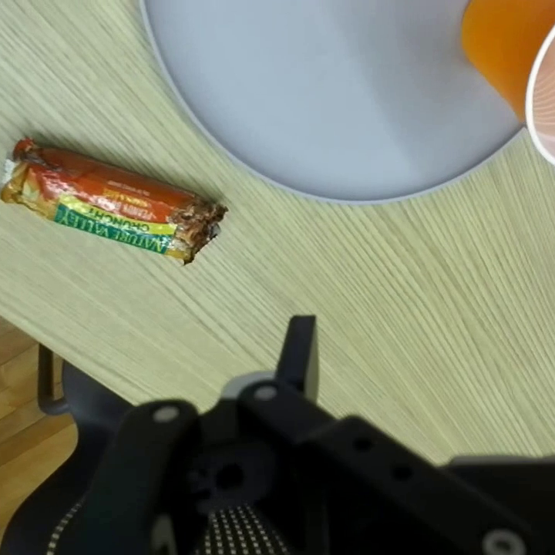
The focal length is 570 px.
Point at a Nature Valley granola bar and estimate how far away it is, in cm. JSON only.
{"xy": [111, 201], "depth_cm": 33.2}
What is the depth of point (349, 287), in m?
0.448
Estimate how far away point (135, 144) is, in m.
0.346
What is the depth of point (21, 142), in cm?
32.0
